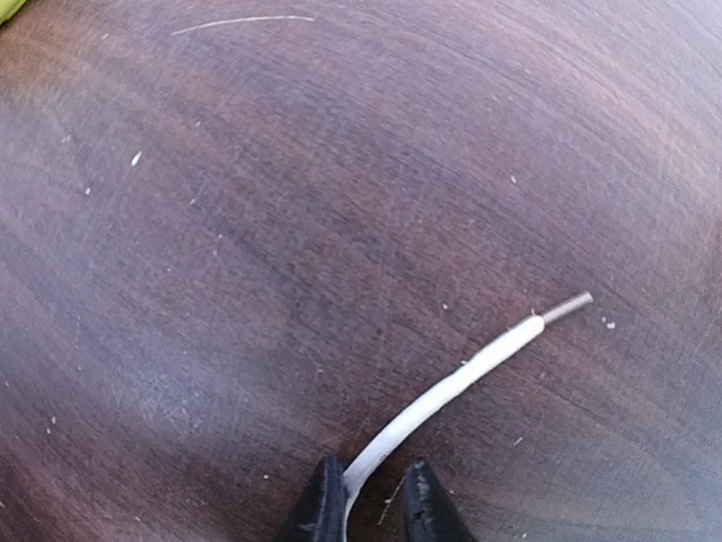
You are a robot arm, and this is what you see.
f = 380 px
measured depth of the spot at (x=282, y=435) = 96 mm
point-to-point distance the spot at (x=663, y=293)–the spot at (x=282, y=435) = 130 mm
the spot at (x=239, y=68) depth value = 112 mm
the spot at (x=539, y=57) or the spot at (x=247, y=470) in front = the spot at (x=247, y=470)
the spot at (x=665, y=306) depth from viewpoint = 103 mm
real distance the spot at (x=239, y=68) to the spot at (x=247, y=470) = 126 mm
